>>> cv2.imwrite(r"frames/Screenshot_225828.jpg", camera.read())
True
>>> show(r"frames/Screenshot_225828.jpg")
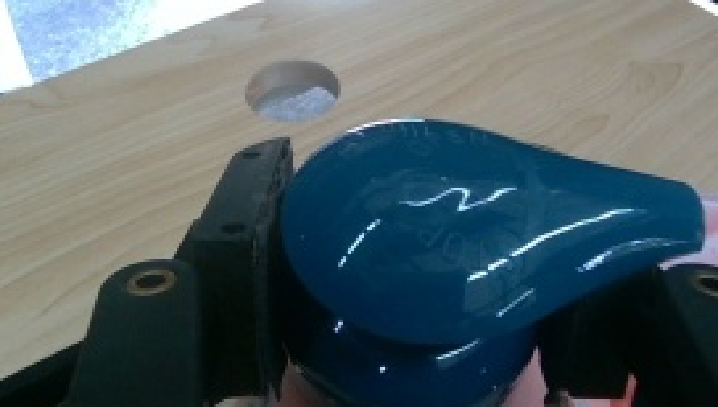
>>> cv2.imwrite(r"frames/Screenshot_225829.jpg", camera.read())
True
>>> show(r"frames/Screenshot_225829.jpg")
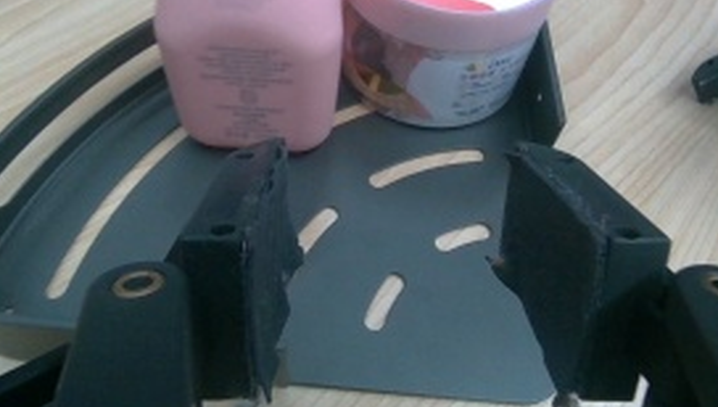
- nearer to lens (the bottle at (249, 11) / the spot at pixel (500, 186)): bottle at (249, 11)
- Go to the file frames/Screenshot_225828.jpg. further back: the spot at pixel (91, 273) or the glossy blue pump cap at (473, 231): spot at pixel (91, 273)
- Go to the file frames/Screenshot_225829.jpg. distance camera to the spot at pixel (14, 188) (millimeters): 225
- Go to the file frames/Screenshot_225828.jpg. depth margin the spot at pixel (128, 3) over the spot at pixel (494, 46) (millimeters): 1056
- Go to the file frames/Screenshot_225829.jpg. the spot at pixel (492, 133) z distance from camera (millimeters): 276
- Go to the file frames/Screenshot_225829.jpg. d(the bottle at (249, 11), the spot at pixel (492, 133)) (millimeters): 137
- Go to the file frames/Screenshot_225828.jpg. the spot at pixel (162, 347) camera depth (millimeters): 61
